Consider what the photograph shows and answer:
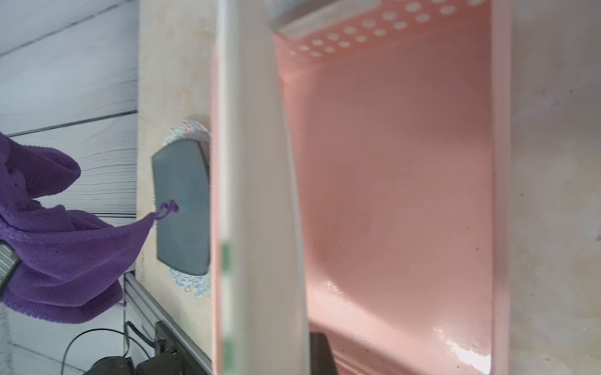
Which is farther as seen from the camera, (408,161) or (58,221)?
(408,161)

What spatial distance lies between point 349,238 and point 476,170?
11.0cm

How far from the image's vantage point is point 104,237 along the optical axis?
17.0 centimetres

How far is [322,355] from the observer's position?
0.277 feet

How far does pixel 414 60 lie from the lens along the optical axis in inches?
8.43

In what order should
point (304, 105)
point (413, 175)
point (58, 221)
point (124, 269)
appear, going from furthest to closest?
point (304, 105) → point (413, 175) → point (124, 269) → point (58, 221)

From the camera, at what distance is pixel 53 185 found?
19.8 cm

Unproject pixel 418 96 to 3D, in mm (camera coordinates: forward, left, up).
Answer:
(214, -85, 62)

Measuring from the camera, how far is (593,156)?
161 millimetres

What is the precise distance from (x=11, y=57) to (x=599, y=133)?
0.750 m

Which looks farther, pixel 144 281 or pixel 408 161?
pixel 144 281

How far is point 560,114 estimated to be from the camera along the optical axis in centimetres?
16.8

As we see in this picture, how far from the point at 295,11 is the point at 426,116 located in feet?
0.372

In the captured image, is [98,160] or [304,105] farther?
[98,160]

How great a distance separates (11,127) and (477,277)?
0.708 metres

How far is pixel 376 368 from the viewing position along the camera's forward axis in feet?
0.820

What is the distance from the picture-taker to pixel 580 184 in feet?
0.541

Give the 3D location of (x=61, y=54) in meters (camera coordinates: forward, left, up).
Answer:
(0.516, 0.458, 0.236)

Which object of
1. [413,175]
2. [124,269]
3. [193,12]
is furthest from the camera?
[193,12]

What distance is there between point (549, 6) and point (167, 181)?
0.453 metres

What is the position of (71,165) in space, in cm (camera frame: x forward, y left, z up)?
(21.2, 17.8, 1.6)

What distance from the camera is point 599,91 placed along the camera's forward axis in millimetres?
158

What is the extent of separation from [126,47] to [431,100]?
0.651 meters
